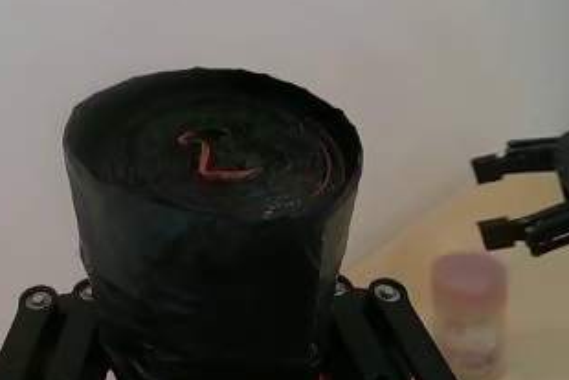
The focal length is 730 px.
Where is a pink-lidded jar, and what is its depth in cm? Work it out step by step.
Position in the image: (470, 283)
Edges: (434, 319), (505, 319)
Size in pixels = 505 - 434 = 71 px
True size ≈ 4.6 cm
Depth = focal length × true size / size in pixels = 730 × 4.6 / 71 = 47.3 cm
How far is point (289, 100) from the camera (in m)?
0.141
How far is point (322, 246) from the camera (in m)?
0.118
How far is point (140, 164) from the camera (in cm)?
12.9
